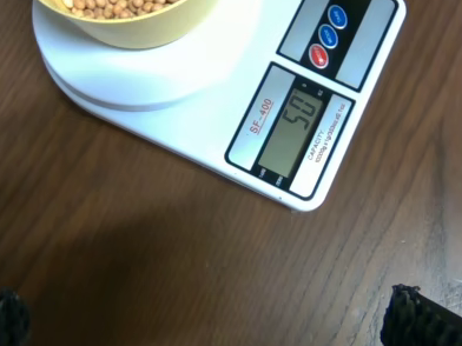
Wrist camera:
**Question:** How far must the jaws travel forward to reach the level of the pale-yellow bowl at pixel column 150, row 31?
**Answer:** 5.4 in

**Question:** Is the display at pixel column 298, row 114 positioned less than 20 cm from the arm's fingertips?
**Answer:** yes

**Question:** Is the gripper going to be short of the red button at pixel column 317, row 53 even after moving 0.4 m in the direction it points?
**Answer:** no

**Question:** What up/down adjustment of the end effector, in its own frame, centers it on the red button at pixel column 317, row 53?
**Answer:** up by 1.5 in

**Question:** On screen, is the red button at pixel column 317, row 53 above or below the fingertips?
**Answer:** above

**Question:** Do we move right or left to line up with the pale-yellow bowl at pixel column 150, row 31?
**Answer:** left

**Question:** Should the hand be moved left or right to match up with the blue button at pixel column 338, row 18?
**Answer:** right

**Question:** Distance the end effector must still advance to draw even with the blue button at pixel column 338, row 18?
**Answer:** 7.2 in

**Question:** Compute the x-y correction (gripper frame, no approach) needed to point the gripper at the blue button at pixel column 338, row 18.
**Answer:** right by 3.2 in and up by 2.3 in

